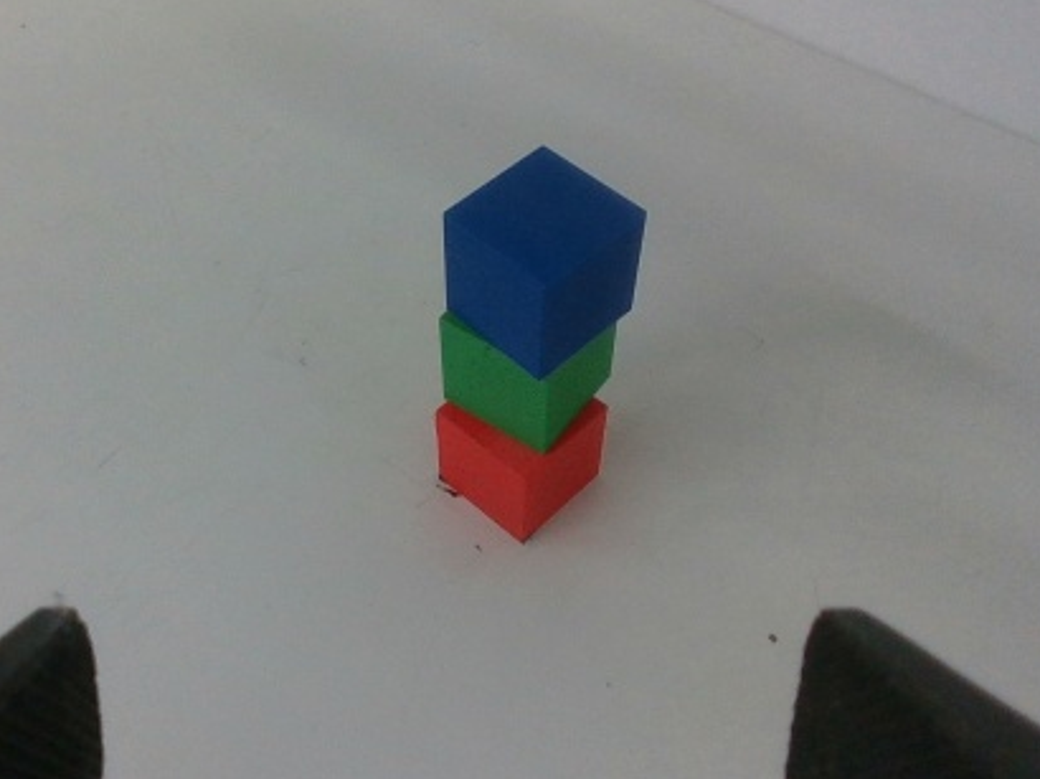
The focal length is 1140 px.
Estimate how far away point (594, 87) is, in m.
0.667
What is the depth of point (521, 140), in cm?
64.1
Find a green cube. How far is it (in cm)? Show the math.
Pixel: (526, 404)
Edge pixels: (445, 378), (597, 389)
Size in the image = √((597 − 445)² + (389 − 378)²) = 152 px
Physical size ≈ 5.8 cm
Distance = focal length × physical size / size in the image = 1140 × 5.8 / 152 = 43.5 cm
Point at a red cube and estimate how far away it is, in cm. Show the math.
Pixel: (516, 480)
Edge pixels: (438, 473), (598, 468)
Size in the image = √((598 − 438)² + (473 − 468)²) = 160 px
Physical size ≈ 6.7 cm
Distance = focal length × physical size / size in the image = 1140 × 6.7 / 160 = 47.7 cm
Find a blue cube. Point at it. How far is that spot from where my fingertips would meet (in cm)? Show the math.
Where the fingertips would meet: pixel (436, 708), depth ≈ 11.9 cm
Blue cube: pixel (544, 229), depth ≈ 37.9 cm
Forward = object depth − fingertip depth = 37.9 − 11.9 = 26.0 cm
Right of the fingertips ≈ 5.2 cm
Down from the fingertips ≈ -8.8 cm
Distance = √(forward² + right² + down²) = √(26.0² + 5.2² + (-8.8)²) = 27.9 cm
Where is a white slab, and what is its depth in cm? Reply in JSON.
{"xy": [3, 338], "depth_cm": 57.0}
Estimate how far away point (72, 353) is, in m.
0.561
